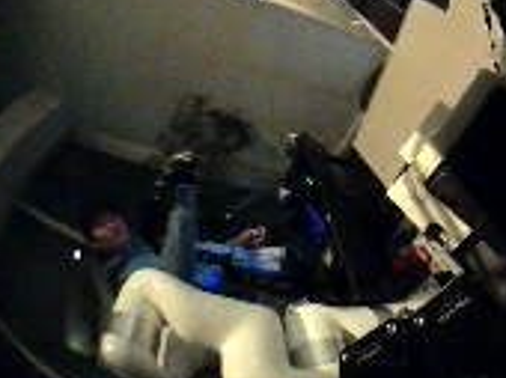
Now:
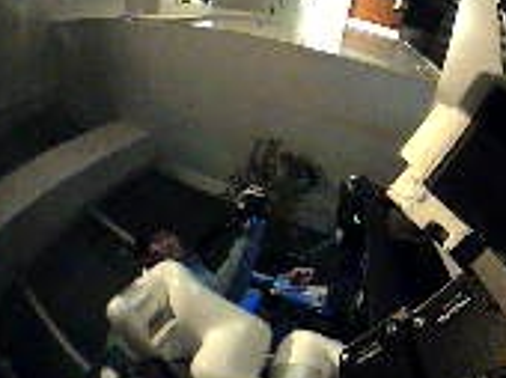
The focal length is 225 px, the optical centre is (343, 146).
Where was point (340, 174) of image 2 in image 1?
[271, 126]
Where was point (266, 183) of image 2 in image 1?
[194, 143]
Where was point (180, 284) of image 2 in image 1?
[169, 297]
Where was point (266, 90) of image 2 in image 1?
[192, 41]
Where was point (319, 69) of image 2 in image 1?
[251, 20]
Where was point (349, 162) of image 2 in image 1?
[282, 115]
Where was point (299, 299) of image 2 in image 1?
[259, 267]
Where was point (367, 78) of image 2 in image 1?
[305, 31]
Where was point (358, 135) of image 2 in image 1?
[292, 90]
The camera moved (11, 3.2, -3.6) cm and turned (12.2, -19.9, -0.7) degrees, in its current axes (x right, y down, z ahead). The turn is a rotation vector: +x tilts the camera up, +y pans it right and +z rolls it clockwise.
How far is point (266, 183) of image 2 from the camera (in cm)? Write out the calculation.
Same point in image 1: (194, 143)
Lens distortion: too large to triangulate
Depth by eye ≈ 234.5 cm
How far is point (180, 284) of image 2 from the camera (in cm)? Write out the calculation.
Same point in image 1: (169, 297)
Lens distortion: too large to triangulate
Depth by eye ≈ 28.3 cm
